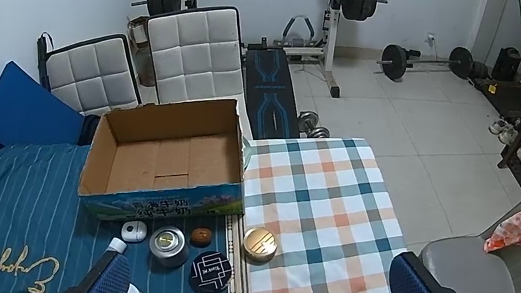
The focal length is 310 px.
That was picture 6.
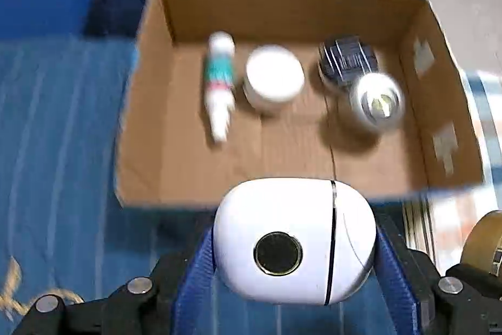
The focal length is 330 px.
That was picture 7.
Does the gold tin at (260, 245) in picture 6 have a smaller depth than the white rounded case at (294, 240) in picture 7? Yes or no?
no
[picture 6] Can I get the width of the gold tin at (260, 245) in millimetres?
around 63 millimetres
